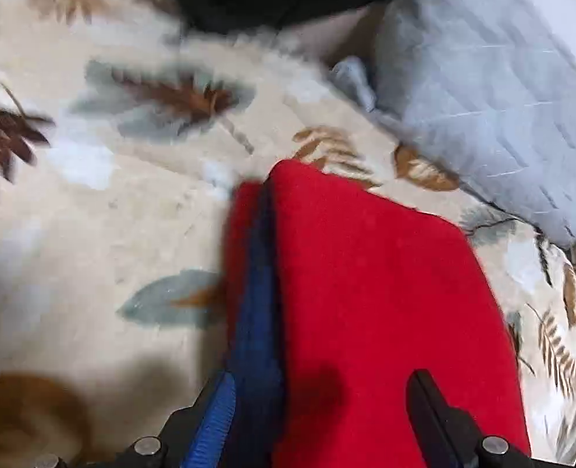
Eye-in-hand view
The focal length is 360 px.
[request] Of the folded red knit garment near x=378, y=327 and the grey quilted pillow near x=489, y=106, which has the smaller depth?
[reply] The folded red knit garment.
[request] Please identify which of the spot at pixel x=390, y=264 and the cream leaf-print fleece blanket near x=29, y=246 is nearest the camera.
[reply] The cream leaf-print fleece blanket near x=29, y=246.
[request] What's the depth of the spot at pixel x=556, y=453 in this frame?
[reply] 0.253m.
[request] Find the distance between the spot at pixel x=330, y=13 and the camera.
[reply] 0.434m.
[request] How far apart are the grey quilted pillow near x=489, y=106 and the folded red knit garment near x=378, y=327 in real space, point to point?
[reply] 0.375m.
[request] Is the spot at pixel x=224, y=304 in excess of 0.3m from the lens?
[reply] No.
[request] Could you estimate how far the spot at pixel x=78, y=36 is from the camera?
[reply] 0.248m.
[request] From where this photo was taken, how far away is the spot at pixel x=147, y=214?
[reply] 0.186m.
